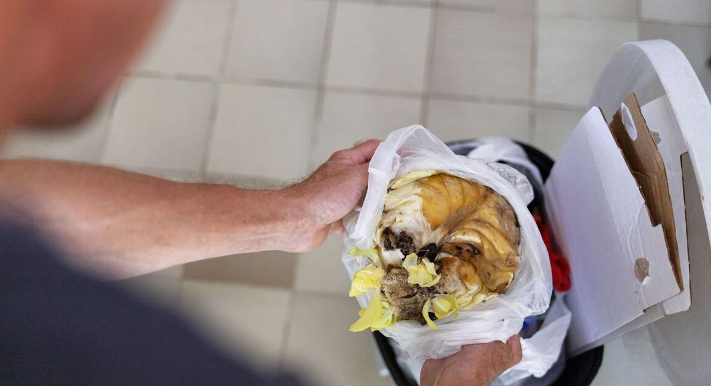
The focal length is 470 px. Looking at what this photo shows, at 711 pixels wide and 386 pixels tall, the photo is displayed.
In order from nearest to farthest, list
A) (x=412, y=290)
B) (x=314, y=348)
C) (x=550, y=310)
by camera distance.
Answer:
(x=412, y=290) → (x=550, y=310) → (x=314, y=348)

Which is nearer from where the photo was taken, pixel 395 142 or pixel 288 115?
pixel 395 142

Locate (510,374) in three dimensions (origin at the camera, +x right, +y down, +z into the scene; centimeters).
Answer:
(22, 26, 67)

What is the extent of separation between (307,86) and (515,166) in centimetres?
55

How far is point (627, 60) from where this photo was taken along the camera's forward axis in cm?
55

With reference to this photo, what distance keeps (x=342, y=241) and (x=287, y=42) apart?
0.50 meters

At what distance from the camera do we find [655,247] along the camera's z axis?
1.49 feet

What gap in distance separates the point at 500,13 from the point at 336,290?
75 cm

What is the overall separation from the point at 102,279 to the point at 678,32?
1266mm

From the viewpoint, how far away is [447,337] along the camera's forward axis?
0.55m

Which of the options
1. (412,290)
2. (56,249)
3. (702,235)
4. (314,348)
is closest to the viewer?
(56,249)

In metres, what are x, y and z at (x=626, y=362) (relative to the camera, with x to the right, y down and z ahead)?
(0.34, 0.21, 0.58)

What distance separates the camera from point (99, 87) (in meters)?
0.52

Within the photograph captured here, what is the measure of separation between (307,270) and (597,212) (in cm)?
60

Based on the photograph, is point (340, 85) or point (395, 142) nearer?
point (395, 142)

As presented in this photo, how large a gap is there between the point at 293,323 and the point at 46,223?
75 cm

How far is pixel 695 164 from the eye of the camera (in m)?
0.38

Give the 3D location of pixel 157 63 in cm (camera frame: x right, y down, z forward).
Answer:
(-48, -31, 113)

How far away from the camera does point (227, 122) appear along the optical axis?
110 centimetres

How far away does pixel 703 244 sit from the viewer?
418 millimetres

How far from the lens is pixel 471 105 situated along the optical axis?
1066 mm

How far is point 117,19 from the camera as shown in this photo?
46 centimetres

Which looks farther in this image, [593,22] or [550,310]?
[593,22]
